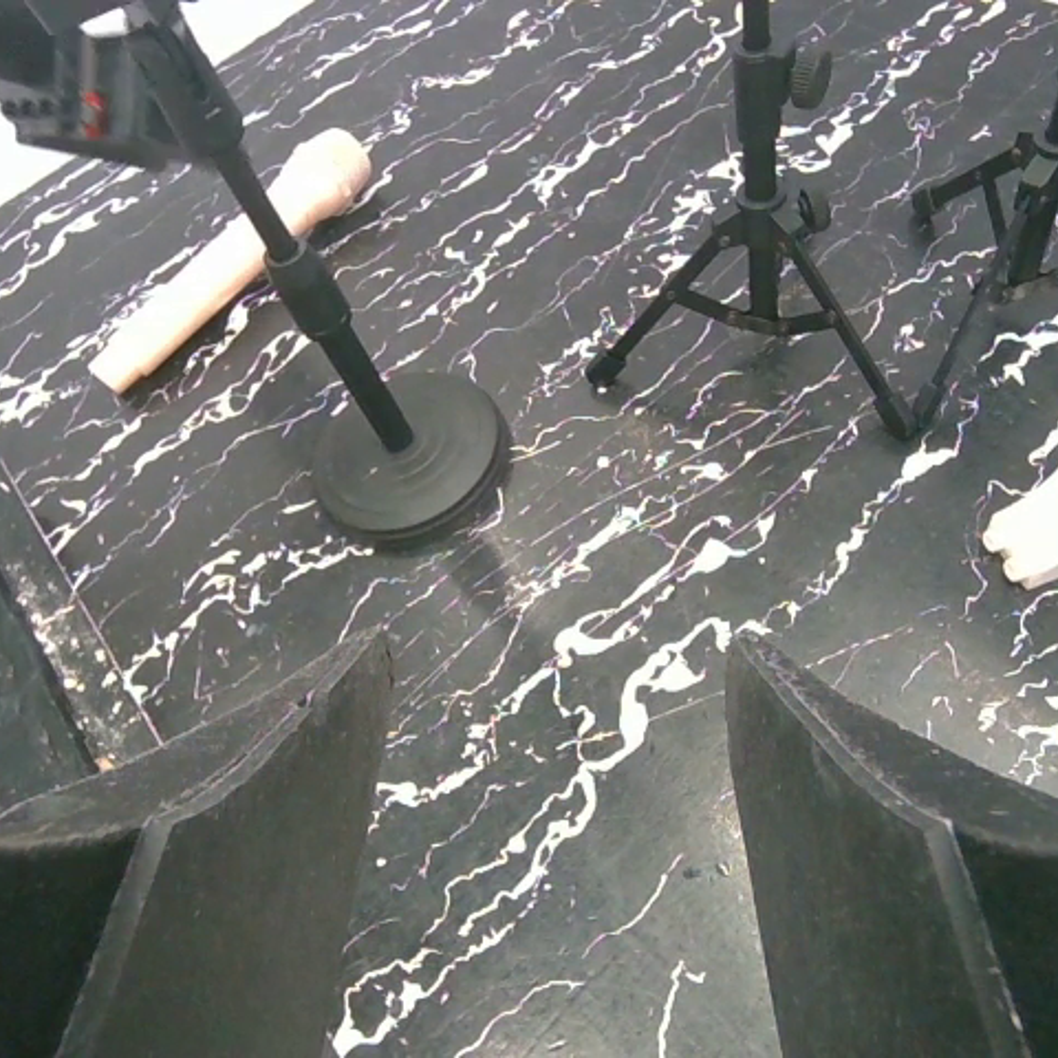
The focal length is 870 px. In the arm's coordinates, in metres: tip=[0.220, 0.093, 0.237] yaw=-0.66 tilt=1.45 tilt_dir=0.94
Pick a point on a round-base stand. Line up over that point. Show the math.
Round-base stand: at (393, 497)
Spot straight below the gripper: (680, 901)
Offset right in the picture ≈ -0.130 m
Offset up in the picture ≈ 0.197 m
Picture right, in the arm's axes = (cos(yaw), sin(yaw)) = (cos(-0.66), sin(-0.66)) = (0.790, -0.613)
Picture up, in the arm's axes = (-sin(yaw), cos(yaw)) = (0.613, 0.790)
Move = offset right × picture right + offset up × picture up = -0.130 × (0.790, -0.613) + 0.197 × (0.613, 0.790) = (0.018, 0.235) m
New position = tip + move = (0.220, 0.093) + (0.018, 0.235) = (0.238, 0.328) m
Distance to move = √(0.018² + 0.235²) = 0.236 m
Lined up before moving (within 0.02 m)? 0.236 ≥ 0.02, so no
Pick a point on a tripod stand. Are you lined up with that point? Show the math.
Tripod stand: at (770, 78)
Spot straight below the gripper: (680, 901)
Offset right in the picture ≈ 0.070 m
Offset up in the picture ≈ 0.263 m
Picture right, in the arm's axes = (cos(yaw), sin(yaw)) = (cos(-0.66), sin(-0.66)) = (0.790, -0.613)
Picture up, in the arm's axes = (-sin(yaw), cos(yaw)) = (0.613, 0.790)
Move = offset right × picture right + offset up × picture up = 0.070 × (0.790, -0.613) + 0.263 × (0.613, 0.790) = (0.217, 0.165) m
New position = tip + move = (0.220, 0.093) + (0.217, 0.165) = (0.437, 0.258) m
Distance to move = √(0.217² + 0.165²) = 0.273 m
Lined up (within 0.02 m)? 0.273 ≥ 0.02, so no
